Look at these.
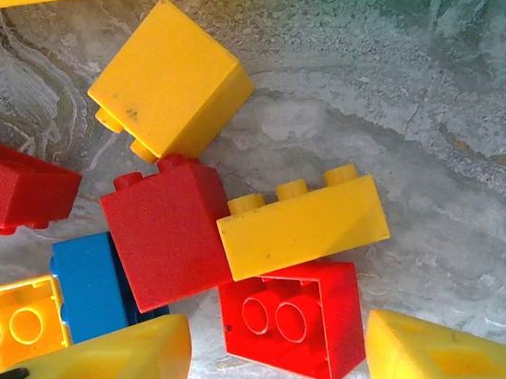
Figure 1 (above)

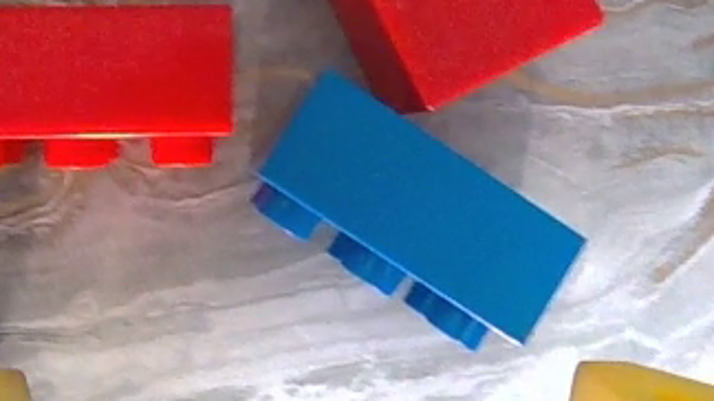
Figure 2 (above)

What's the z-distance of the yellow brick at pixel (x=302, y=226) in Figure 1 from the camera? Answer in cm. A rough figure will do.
11 cm, roughly.
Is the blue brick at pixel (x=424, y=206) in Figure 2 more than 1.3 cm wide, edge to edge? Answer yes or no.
Yes
